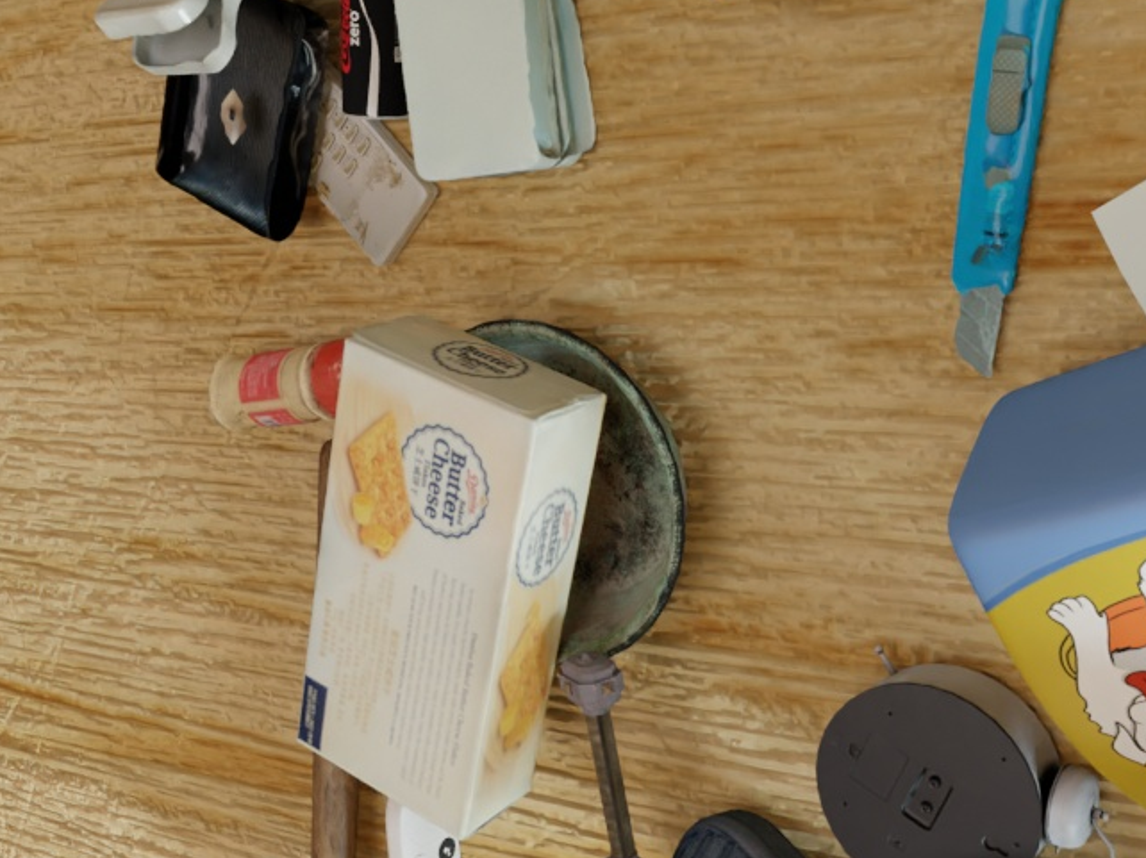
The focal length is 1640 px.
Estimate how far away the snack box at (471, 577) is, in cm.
72.2
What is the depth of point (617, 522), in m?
0.717
